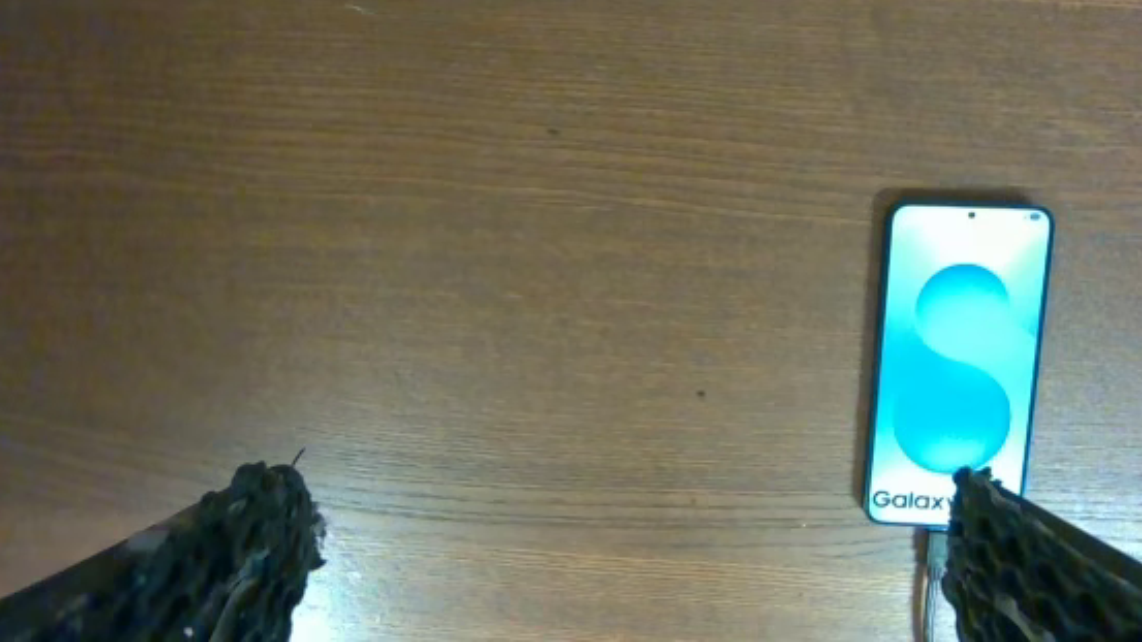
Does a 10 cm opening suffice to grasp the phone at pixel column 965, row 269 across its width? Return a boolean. true
